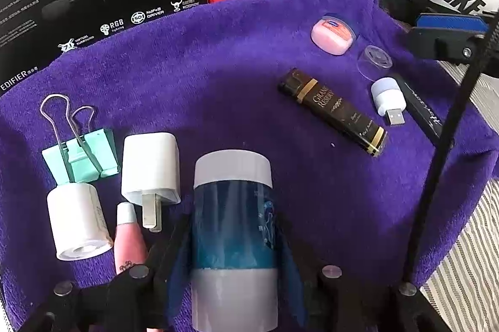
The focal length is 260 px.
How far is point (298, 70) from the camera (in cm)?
16.5
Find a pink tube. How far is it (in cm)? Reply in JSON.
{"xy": [130, 247], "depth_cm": 10.8}
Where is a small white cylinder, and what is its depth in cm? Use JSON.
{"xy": [76, 215], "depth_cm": 9.8}
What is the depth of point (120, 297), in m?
0.063
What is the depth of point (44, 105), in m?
0.132
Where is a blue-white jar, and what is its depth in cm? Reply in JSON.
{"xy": [235, 300], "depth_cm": 8.2}
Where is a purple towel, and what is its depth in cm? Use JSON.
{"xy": [197, 74], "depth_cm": 16.8}
